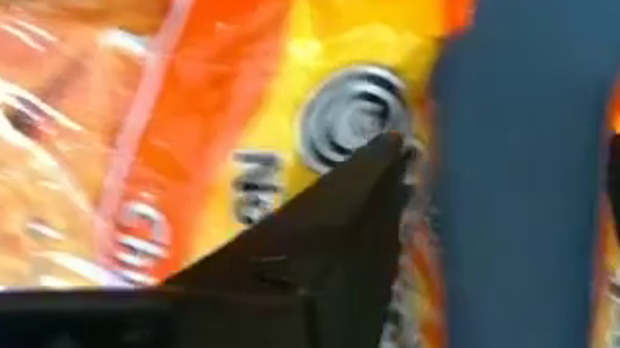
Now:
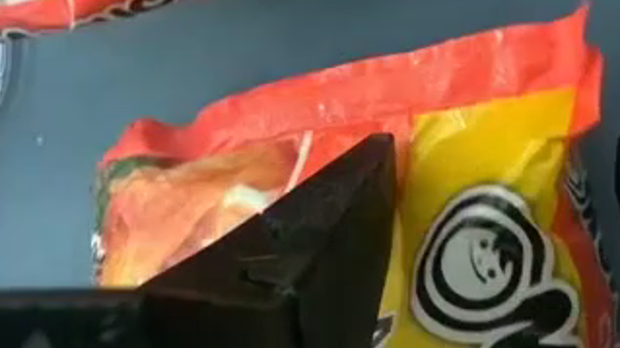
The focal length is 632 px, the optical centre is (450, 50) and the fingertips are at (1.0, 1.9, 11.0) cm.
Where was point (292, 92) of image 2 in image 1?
out of view
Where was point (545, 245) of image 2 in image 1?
[411, 115]
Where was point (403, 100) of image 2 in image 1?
out of view
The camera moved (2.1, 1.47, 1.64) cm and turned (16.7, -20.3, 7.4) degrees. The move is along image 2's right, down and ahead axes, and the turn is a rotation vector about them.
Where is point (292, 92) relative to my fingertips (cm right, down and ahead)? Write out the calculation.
In image 1: out of view, so can't triangulate
Depth by eye ≈ 12.0 cm
Right of the camera = (x − centre x) × depth / focal length = (292 − 450) × 12.0 / 632 = -3.0 cm
Down from the camera = (y − centre y) × depth / focal length = (92 − 50) × 12.0 / 632 = 0.8 cm
From the fingertips = (right, down, depth) − fingertips = (-3.0, 0.8, 12.0) − (1.0, 1.9, 11.0) = (-4.0, -1.1, 1.0) cm
Between the fingers? maybe
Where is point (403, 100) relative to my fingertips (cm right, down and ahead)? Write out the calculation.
In image 1: out of view, so can't triangulate
Depth by eye ≈ 10.8 cm
Right of the camera = (x − centre x) × depth / focal length = (403 − 450) × 10.8 / 632 = -0.8 cm
Down from the camera = (y − centre y) × depth / focal length = (100 − 50) × 10.8 / 632 = 0.9 cm
From the fingertips = (right, down, depth) − fingertips = (-0.8, 0.9, 10.8) − (1.0, 1.9, 11.0) = (-1.8, -1.0, -0.2) cm
Between the fingers? maybe
